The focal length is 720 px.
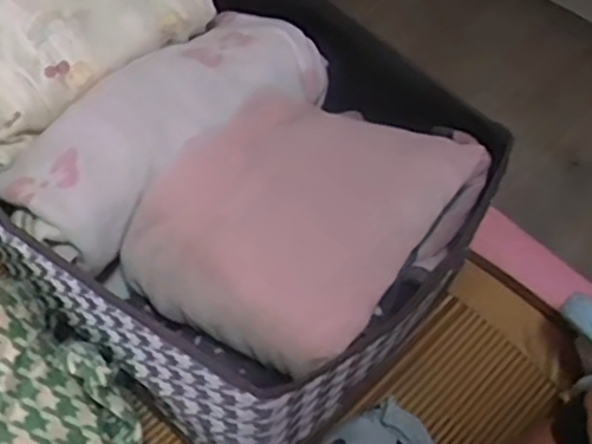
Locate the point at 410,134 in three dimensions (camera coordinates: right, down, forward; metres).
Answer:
(0.084, -0.064, 0.527)

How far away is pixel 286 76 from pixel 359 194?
13.6 centimetres

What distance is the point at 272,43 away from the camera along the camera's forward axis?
1.916ft

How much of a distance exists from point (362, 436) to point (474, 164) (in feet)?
0.696

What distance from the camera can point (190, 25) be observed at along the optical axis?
2.056ft

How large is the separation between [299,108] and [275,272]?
0.149 metres

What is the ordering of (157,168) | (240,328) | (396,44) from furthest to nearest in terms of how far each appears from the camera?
(396,44), (157,168), (240,328)

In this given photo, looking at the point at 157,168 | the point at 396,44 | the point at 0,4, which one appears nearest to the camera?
the point at 157,168

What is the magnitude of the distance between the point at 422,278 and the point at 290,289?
0.289 feet

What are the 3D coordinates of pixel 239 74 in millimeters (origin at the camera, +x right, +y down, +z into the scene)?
(-44, -114, 560)

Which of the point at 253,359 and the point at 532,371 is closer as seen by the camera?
the point at 253,359

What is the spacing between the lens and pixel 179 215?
49.4 centimetres

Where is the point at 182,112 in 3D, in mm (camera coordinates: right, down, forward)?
(-83, -80, 533)

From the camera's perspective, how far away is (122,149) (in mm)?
504

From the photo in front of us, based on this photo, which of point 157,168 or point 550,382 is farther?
point 550,382

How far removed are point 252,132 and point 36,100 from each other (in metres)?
0.179

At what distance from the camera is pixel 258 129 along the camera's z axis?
515mm

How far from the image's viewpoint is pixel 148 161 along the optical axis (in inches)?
20.05

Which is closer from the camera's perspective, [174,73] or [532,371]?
[174,73]

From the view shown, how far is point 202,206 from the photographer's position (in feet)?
1.603

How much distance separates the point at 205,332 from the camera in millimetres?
488

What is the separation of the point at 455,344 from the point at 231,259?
26.1 cm

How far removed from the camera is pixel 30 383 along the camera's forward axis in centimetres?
48.4
